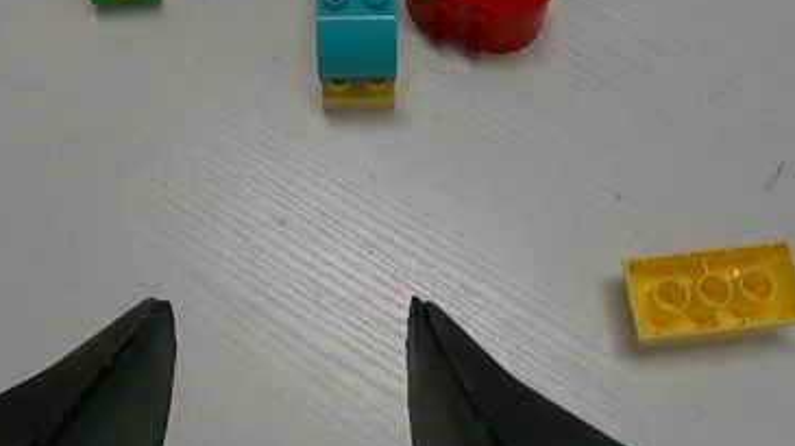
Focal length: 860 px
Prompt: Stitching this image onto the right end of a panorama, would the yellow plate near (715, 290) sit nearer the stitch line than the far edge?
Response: no

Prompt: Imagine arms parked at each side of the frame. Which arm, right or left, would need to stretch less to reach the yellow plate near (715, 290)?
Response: right

